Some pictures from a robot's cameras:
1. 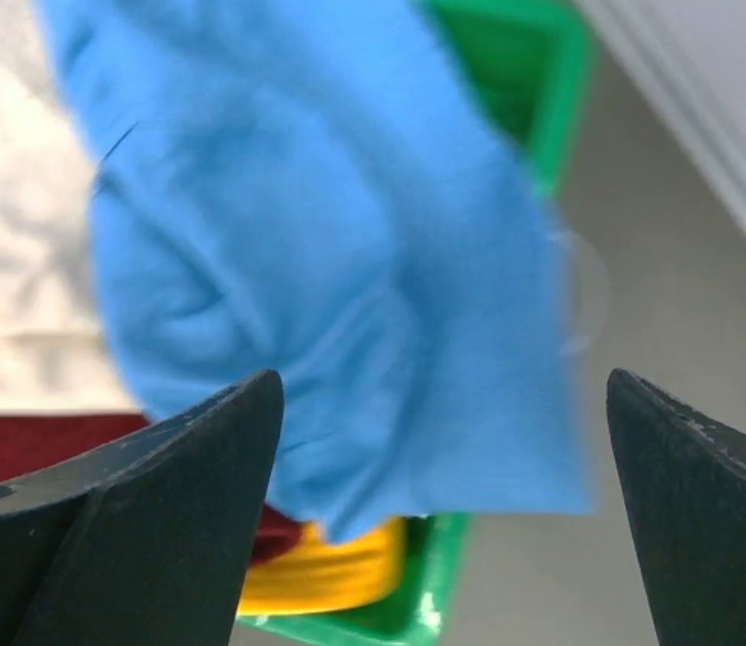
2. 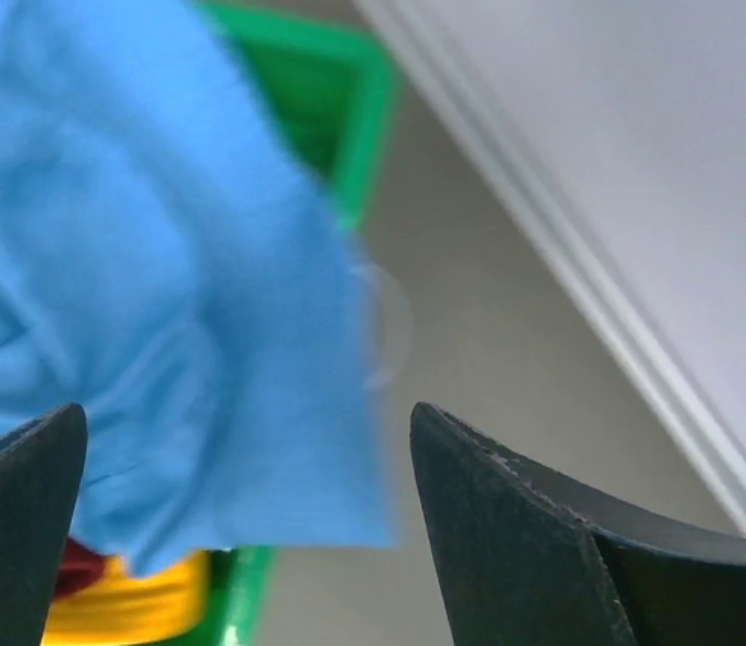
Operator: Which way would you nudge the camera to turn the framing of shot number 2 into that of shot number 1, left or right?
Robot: Left.
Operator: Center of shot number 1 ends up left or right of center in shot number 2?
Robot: Left.
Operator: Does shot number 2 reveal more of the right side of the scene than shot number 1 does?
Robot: Yes.
